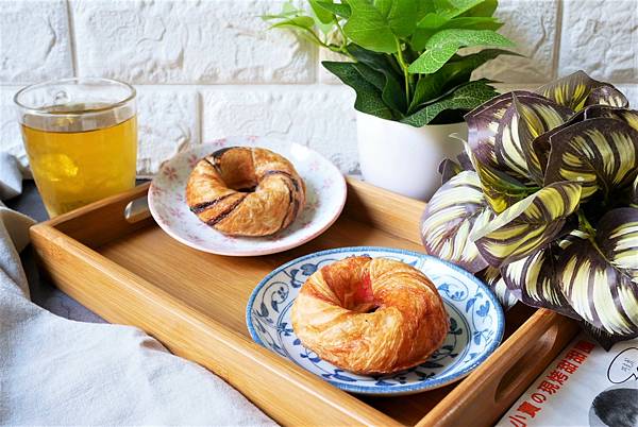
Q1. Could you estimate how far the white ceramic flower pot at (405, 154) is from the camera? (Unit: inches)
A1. 37.3 inches

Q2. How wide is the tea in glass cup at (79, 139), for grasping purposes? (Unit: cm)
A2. 9.2 centimetres

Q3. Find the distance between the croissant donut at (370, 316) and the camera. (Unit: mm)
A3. 757 millimetres

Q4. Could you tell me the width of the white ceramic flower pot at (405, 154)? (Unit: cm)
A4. 8.0 centimetres

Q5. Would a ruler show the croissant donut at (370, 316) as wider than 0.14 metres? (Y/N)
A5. N

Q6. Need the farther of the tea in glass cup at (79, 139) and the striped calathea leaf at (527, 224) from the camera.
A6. the tea in glass cup

